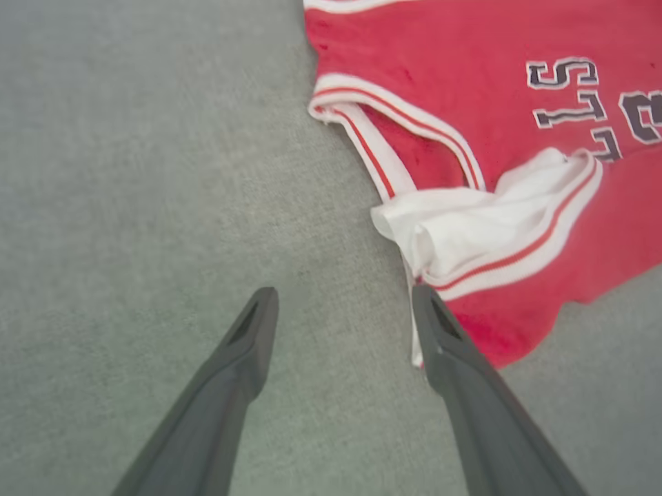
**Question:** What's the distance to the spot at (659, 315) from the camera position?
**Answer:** About 201 mm.

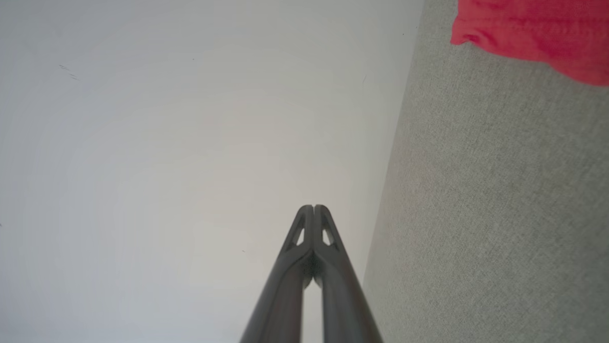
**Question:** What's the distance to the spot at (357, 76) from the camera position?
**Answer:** About 542 mm.

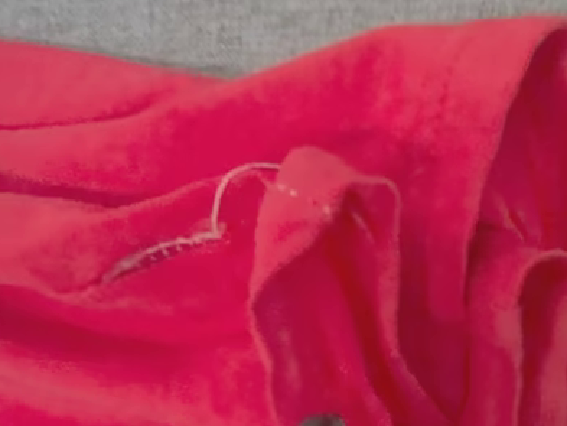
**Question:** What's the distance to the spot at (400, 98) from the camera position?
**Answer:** About 126 mm.

